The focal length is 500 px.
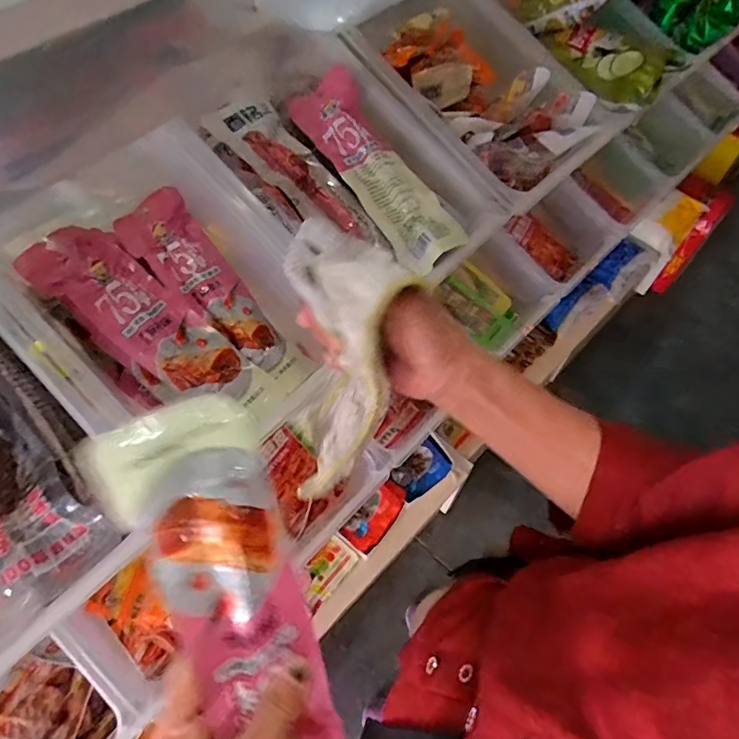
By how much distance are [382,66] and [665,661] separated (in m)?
0.562

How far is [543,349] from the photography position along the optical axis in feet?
4.000

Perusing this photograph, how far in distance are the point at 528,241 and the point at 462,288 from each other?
18.8 cm

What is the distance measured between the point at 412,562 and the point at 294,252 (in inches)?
41.97

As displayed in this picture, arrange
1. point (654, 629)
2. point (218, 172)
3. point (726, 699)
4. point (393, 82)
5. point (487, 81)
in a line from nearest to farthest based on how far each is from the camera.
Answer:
1. point (726, 699)
2. point (654, 629)
3. point (218, 172)
4. point (393, 82)
5. point (487, 81)

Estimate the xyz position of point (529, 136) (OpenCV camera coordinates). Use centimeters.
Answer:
(19.2, -27.9, 59.4)

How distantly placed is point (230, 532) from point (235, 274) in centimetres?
31.4

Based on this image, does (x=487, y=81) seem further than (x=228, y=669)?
Yes

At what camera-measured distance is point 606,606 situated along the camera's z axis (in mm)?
259

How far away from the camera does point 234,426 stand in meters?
0.276

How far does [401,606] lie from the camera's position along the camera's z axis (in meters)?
1.184

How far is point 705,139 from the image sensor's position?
1.316 metres

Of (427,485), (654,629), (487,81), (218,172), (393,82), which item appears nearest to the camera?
(654,629)

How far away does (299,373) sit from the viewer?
50.1cm

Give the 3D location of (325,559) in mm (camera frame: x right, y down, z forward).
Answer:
(-80, 347, 905)

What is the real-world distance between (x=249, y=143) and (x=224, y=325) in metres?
0.180

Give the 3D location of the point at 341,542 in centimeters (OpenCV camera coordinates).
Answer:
(-5.2, 31.9, 91.3)

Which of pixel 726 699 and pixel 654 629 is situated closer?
pixel 726 699

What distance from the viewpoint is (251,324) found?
501 millimetres

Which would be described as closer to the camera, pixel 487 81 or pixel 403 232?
pixel 403 232

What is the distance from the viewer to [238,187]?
0.455 m

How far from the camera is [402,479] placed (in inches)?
38.12

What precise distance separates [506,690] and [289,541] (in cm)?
13.9
